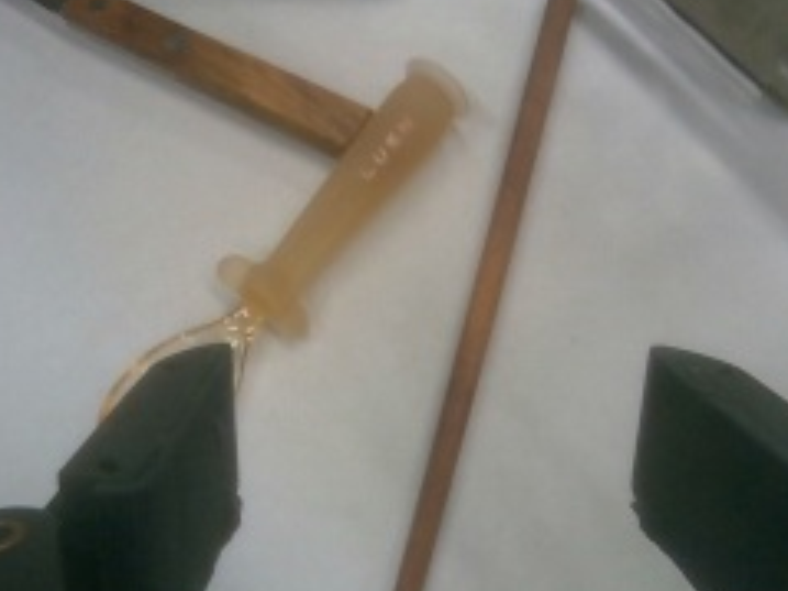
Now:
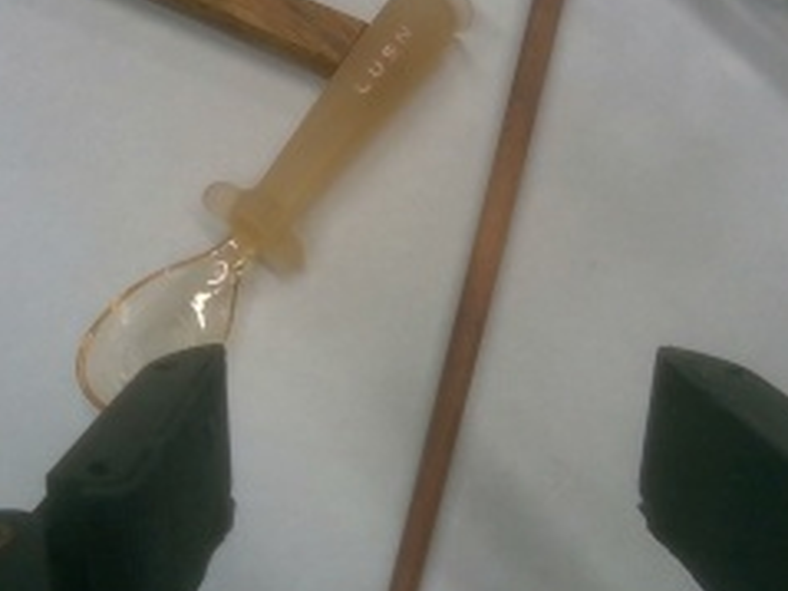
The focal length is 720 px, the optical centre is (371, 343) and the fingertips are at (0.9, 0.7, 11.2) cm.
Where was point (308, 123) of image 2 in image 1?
[316, 201]
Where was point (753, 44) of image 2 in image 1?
[722, 141]
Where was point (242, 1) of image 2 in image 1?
[256, 85]
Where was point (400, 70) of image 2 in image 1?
[402, 155]
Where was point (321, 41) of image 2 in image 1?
[329, 125]
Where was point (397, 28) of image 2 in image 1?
[399, 118]
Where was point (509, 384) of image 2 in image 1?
[497, 449]
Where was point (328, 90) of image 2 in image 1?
[336, 171]
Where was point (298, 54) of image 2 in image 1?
[308, 136]
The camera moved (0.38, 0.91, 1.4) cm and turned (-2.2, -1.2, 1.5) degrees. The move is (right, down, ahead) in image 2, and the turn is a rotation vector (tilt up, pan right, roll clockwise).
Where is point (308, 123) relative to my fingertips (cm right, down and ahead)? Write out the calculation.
Same point in image 1: (316, 201)
Lens distortion: small
Without the rotation = (316, 201) rotated by (2.2, 1.2, -1.5) degrees = (327, 174)
Shift in y = 174 − 123 = 51 px
Pixels from centre = 174 − 343 = -169 px
Depth = (focal length × move down − pixels from centre × move ahead) / shift = (720 × 0.91 − (-169) × 1.4) / 51 = (655.2 − (-236.6)) / 51 = 891.8 / 51 = 17.5 cm
Right of the camera = (x − centre x) × depth / focal length = (308 − 371) × 17.5 / 720 = -1.5 cm
Down from the camera = (y − centre y) × depth / focal length = (123 − 343) × 17.5 / 720 = -5.3 cm
From the fingertips = (right, down, depth) − fingertips = (-1.5, -5.3, 17.5) − (0.9, 0.7, 11.2) = (-2.4, -6.0, 6.3) cm
Between the fingers? no
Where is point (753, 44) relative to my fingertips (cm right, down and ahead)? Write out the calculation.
Same point in image 1: (722, 141)
Lens distortion: small
Without the rotation = (722, 141) rotated by (2.2, 1.2, -1.5) degrees = (739, 99)
Shift in y = 99 − 44 = 55 px
Pixels from centre = 99 − 343 = -244 px
Depth = (focal length × move down − pixels from centre × move ahead) / shift = (720 × 0.91 − (-244) × 1.4) / 55 = (655.2 − (-341.6)) / 55 = 996.8 / 55 = 18.1 cm
Right of the camera = (x − centre x) × depth / focal length = (753 − 371) × 18.1 / 720 = 9.6 cm
Down from the camera = (y − centre y) × depth / focal length = (44 − 343) × 18.1 / 720 = -7.5 cm
From the fingertips = (right, down, depth) − fingertips = (9.6, -7.5, 18.1) − (0.9, 0.7, 11.2) = (8.7, -8.2, 6.9) cm
Between the fingers? no
